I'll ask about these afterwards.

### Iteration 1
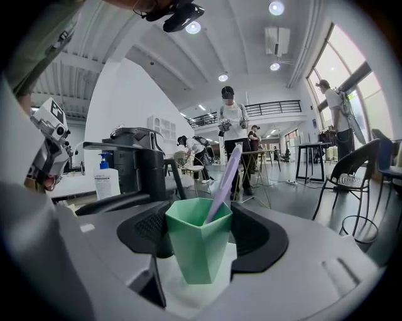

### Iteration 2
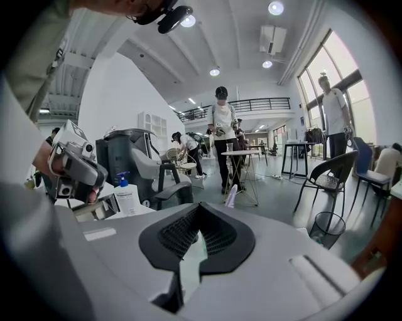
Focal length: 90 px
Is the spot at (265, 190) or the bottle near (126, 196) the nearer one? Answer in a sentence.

Looking at the spot at (265, 190) and the bottle near (126, 196), what sits nearer the lens is the bottle near (126, 196).

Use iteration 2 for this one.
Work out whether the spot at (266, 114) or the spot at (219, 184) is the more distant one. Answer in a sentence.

Given the spot at (266, 114) and the spot at (219, 184), the farther one from the lens is the spot at (266, 114).

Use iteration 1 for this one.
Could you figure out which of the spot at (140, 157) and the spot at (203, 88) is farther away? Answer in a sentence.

Of the spot at (140, 157) and the spot at (203, 88), the one with the larger depth is the spot at (203, 88).

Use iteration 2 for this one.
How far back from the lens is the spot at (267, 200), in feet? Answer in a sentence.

The spot at (267, 200) is at a depth of 3.5 ft.

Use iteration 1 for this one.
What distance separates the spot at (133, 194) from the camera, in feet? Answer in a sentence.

The picture puts the spot at (133, 194) at a depth of 0.3 ft.

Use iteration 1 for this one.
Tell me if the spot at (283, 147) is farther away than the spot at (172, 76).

yes

